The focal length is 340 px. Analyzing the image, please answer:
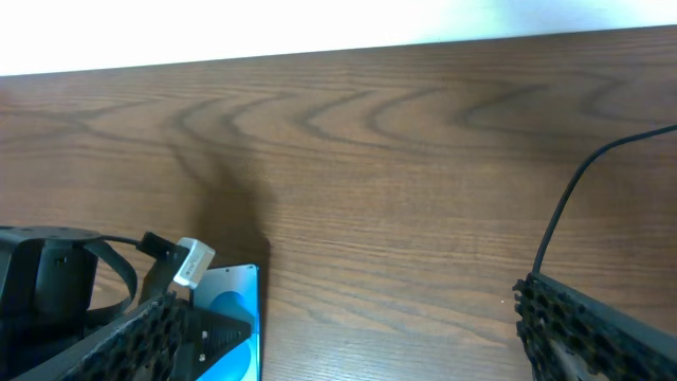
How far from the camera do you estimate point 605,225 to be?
1.129 feet

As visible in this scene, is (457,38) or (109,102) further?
(109,102)

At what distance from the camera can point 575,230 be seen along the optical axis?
0.349 m

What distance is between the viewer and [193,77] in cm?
52.4

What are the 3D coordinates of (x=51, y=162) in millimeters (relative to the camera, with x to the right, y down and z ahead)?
(-463, -43, 554)

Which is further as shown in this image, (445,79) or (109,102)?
(109,102)

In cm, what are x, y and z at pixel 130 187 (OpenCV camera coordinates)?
(-30.1, -0.1, 50.2)

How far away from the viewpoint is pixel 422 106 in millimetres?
423

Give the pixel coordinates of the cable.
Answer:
(564, 201)

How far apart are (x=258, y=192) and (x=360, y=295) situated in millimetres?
184

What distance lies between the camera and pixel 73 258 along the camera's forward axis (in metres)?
0.256

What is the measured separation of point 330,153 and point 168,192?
9.42 inches

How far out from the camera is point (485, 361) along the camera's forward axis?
341mm

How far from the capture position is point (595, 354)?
63 millimetres

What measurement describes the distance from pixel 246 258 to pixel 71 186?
1.085 ft

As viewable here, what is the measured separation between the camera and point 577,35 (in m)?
0.397

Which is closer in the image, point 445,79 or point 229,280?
point 229,280

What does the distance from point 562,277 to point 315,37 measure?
0.402 m
